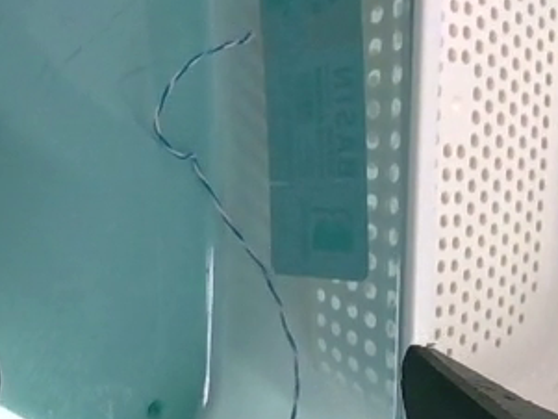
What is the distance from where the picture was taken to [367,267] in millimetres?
266

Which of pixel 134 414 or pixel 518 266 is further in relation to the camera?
pixel 518 266

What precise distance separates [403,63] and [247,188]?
85mm

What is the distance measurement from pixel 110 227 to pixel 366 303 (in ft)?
0.341

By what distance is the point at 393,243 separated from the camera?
0.258m

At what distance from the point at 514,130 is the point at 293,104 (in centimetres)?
18.9

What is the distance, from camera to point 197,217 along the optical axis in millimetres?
307

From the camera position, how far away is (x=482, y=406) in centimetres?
10.9

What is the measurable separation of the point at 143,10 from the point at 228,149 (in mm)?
65

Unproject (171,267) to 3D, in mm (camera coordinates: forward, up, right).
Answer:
(300, -25, -47)

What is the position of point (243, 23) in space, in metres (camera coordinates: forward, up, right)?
(0.301, 0.075, -0.016)

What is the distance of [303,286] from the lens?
28.8cm

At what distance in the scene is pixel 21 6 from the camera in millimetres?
264

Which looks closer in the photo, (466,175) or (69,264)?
(69,264)

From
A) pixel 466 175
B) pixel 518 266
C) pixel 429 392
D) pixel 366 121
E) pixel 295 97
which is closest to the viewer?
pixel 429 392

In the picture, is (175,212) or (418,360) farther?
(175,212)

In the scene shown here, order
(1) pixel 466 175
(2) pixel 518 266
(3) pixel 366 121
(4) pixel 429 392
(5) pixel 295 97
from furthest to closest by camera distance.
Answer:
(2) pixel 518 266, (1) pixel 466 175, (5) pixel 295 97, (3) pixel 366 121, (4) pixel 429 392

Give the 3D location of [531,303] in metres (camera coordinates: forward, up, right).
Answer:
(0.447, -0.057, 0.148)

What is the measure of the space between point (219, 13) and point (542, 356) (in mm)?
290

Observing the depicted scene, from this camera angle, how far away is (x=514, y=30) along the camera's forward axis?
0.420 m

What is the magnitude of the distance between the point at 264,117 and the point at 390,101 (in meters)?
0.060

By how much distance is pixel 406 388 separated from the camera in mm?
150

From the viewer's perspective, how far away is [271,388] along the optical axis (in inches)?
11.81
